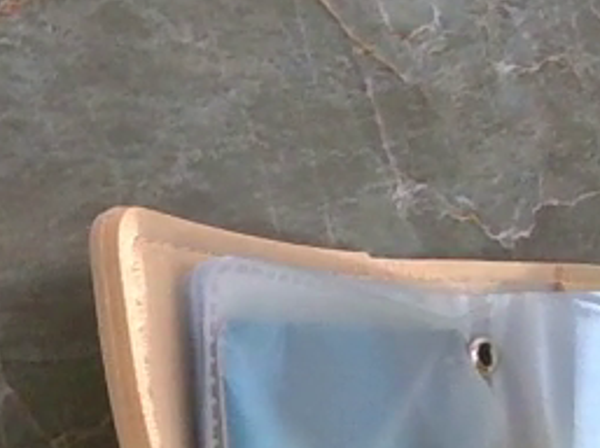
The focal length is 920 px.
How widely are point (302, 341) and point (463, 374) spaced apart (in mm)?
40

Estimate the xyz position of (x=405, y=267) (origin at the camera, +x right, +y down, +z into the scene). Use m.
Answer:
(0.016, 0.007, 0.146)

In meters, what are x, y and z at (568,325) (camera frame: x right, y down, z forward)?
(0.048, 0.018, 0.166)

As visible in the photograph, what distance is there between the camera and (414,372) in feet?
0.418

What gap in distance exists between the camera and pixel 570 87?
187 mm

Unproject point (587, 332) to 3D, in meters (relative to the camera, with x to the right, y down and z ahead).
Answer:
(0.052, 0.020, 0.169)

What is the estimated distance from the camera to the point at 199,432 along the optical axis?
0.094 m

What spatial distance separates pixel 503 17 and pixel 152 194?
0.285ft

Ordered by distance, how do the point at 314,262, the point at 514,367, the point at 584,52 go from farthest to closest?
the point at 584,52 > the point at 514,367 > the point at 314,262

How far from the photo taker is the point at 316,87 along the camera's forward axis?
0.471 ft

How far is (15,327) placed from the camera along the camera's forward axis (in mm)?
104

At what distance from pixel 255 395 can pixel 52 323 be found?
0.026m

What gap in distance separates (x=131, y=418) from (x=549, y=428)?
0.296ft

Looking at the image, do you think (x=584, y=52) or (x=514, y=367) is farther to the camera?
(x=584, y=52)

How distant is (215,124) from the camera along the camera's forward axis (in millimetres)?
130

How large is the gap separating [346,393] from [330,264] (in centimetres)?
2.6

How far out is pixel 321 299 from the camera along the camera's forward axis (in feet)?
0.375

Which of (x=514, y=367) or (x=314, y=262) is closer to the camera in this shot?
(x=314, y=262)

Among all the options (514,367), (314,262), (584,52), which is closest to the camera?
(314,262)

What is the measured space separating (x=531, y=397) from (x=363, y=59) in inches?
2.44

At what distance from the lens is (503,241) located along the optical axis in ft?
0.538

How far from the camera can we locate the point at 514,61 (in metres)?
0.177
